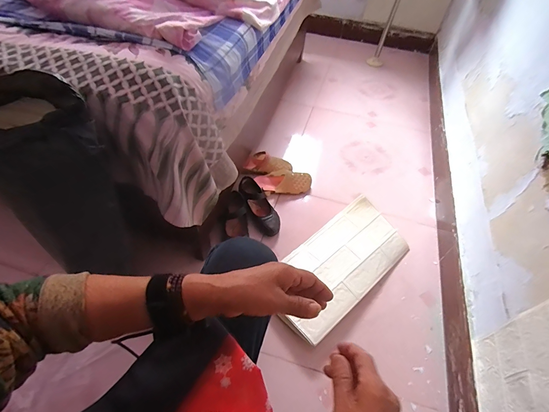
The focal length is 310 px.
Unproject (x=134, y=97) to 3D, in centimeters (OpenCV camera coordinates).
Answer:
(-27.5, -21.3, 60.8)

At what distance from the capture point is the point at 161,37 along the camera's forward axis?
679mm

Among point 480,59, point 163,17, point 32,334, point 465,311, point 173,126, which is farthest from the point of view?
point 480,59

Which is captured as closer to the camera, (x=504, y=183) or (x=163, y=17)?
(x=163, y=17)

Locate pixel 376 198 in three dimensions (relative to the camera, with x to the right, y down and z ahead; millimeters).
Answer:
(399, -29, 1211)

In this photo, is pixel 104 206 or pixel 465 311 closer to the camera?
pixel 104 206

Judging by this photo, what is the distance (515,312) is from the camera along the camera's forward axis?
2.108ft

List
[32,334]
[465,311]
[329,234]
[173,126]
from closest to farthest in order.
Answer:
[32,334] < [173,126] < [465,311] < [329,234]

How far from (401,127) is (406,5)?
0.849 meters

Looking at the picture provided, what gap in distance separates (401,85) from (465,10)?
1.394ft

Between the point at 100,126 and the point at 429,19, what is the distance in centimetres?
201.9

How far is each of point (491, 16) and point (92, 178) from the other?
1.497 m

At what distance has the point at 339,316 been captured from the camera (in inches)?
33.93

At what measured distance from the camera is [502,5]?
1.137m

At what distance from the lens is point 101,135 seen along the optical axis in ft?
2.047

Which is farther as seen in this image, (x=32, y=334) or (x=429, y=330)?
(x=429, y=330)

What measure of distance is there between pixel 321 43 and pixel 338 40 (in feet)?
0.530

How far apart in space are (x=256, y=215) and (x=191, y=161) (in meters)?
0.424

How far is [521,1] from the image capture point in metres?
1.003

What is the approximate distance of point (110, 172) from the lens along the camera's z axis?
64.8 centimetres

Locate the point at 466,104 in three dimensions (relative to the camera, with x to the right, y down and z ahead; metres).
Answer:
(0.724, -0.384, 1.168)

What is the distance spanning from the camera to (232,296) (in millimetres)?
333

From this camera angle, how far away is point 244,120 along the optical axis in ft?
3.180
